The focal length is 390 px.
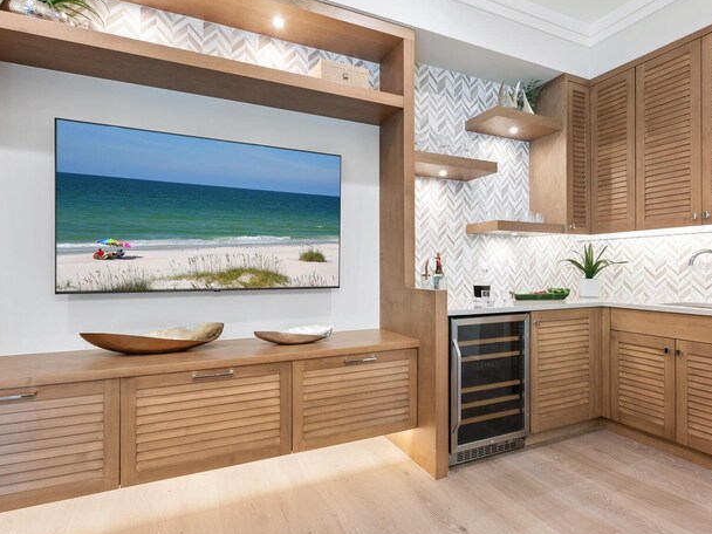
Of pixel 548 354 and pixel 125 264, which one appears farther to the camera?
pixel 548 354

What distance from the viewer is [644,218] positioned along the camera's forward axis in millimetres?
2835

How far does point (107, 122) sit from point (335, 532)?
91.1 inches

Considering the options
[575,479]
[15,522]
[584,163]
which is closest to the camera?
[15,522]

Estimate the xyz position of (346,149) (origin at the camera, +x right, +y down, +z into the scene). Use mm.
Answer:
(-67, -793, 2640)

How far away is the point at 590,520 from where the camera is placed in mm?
1816

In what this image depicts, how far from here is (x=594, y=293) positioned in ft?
10.3

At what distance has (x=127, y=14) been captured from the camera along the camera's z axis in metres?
2.13

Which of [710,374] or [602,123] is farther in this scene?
[602,123]

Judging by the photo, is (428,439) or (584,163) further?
(584,163)

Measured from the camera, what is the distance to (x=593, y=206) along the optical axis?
3.17 meters

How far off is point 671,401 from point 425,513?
5.77 ft

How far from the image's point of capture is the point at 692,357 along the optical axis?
2347mm

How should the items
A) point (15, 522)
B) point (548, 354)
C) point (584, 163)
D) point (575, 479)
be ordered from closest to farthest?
1. point (15, 522)
2. point (575, 479)
3. point (548, 354)
4. point (584, 163)

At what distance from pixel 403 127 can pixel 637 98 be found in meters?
1.84

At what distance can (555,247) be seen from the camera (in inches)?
133

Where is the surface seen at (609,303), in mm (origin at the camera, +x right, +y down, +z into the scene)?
(1826, 265, 2832)

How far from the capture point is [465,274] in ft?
10.0

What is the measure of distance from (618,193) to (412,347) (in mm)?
2105

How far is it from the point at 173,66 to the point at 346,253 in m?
1.41

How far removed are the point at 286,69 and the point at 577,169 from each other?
237 cm

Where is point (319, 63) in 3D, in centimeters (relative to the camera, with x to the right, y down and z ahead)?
(-22, -121, 232)

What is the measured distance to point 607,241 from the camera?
131 inches
